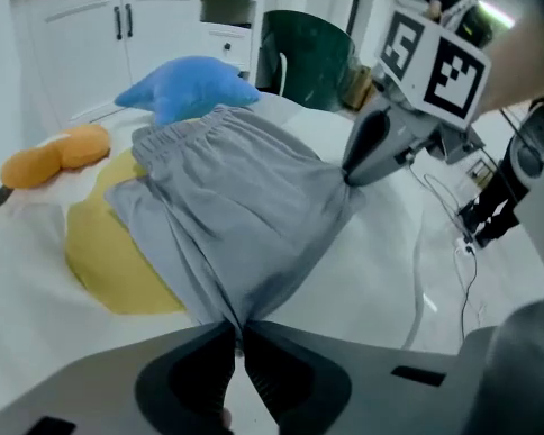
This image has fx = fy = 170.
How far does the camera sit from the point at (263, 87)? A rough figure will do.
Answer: 139 cm
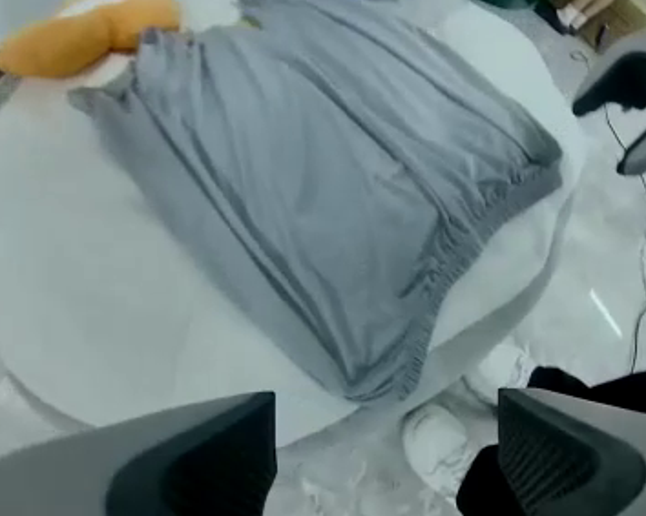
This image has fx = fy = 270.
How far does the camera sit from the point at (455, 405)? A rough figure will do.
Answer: 37 cm
